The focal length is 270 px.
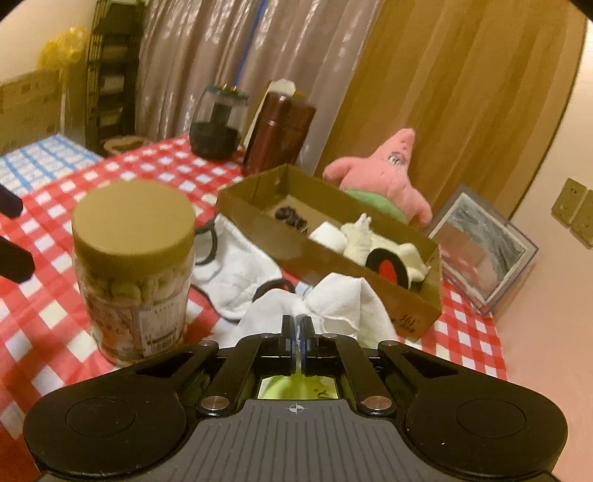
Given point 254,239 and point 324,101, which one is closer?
point 254,239

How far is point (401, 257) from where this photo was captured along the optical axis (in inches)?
15.60

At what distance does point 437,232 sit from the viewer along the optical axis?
20.42 inches

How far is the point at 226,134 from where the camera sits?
56.5 cm

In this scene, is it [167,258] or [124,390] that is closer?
[124,390]

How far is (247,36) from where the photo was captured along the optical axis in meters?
1.207

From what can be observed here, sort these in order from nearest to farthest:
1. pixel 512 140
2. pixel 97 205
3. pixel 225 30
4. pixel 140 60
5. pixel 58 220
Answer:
pixel 97 205 → pixel 58 220 → pixel 512 140 → pixel 225 30 → pixel 140 60

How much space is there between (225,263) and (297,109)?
1.118ft

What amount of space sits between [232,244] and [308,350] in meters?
0.284

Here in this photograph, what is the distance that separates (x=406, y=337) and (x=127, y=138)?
226.5 cm

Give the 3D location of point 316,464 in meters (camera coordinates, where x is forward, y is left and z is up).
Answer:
(0.039, -0.004, -0.037)

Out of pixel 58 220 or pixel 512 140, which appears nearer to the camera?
pixel 58 220

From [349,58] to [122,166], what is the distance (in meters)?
1.251

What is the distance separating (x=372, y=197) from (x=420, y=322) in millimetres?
255

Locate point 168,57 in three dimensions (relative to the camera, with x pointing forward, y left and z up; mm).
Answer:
(1400, 884, 1385)

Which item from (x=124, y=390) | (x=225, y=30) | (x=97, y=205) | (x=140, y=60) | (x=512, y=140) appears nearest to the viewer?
(x=124, y=390)

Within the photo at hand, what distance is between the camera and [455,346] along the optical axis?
357mm

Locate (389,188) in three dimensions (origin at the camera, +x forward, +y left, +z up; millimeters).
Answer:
(477, -171, 126)

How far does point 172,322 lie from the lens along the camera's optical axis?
19.7 cm

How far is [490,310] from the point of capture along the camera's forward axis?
0.427 m

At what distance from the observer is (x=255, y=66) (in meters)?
1.306

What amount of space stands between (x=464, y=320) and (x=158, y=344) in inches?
18.38

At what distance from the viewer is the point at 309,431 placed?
48mm
